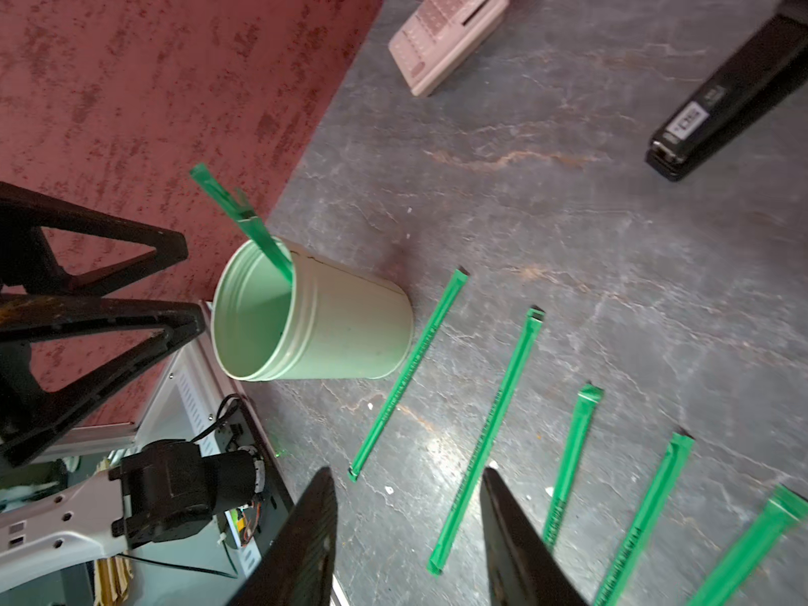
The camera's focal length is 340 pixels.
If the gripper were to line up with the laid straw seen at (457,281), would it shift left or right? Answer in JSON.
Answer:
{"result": "right"}
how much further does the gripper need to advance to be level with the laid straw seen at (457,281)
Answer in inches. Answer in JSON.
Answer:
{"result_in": 9.8}
